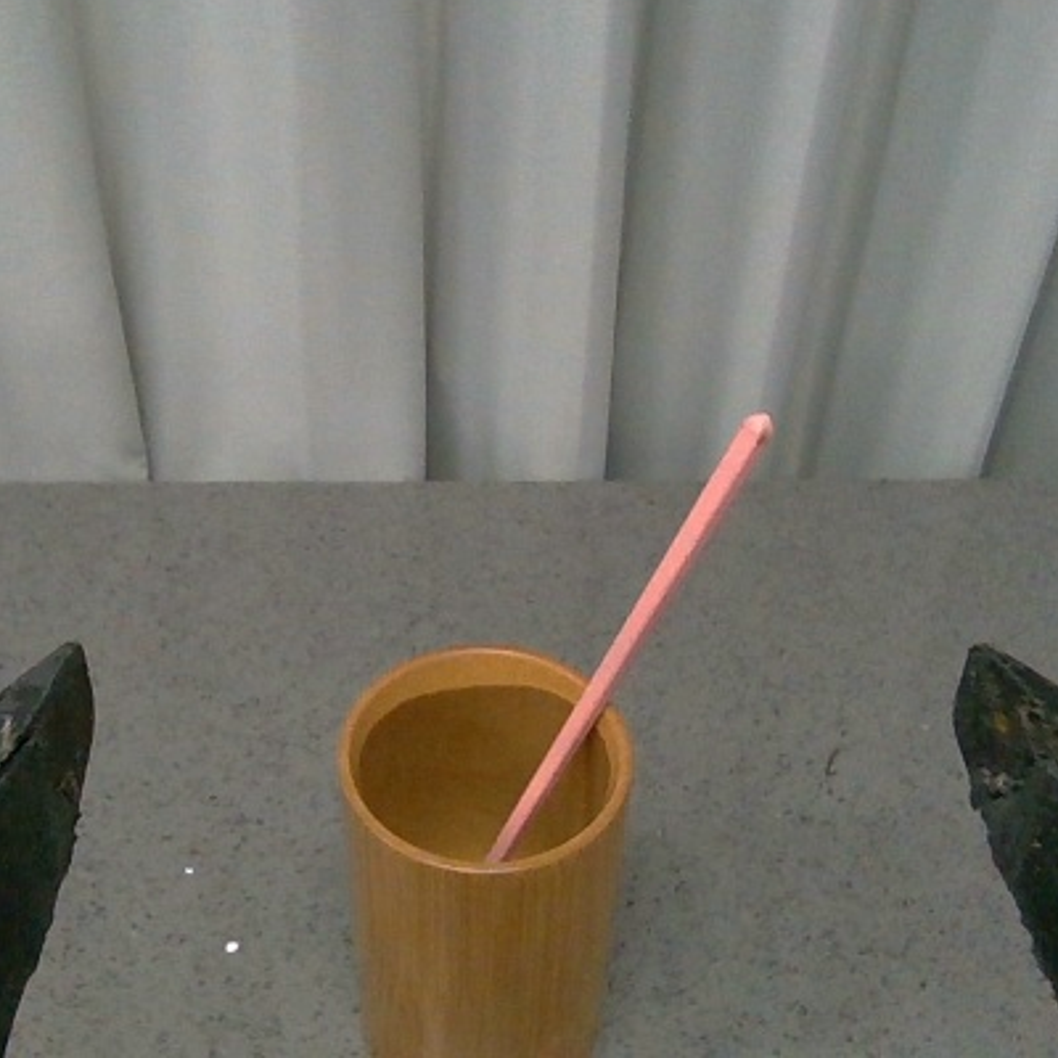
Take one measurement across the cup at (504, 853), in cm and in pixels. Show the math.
Physical size ≈ 7.2 cm
Edges: (353, 853), (620, 853)
Size in the image = 620 - 353 = 267 px
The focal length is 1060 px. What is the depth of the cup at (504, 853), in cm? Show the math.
Depth = focal length · physical size / size in the image = 1060 · 7.2 / 267 = 28.6 cm
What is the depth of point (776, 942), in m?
0.378
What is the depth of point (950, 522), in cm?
60.5
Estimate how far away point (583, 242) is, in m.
0.568
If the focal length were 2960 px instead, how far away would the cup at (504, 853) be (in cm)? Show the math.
Depth = focal length · physical size / size in the image = 2960 · 7.2 / 267 = 79.8 cm
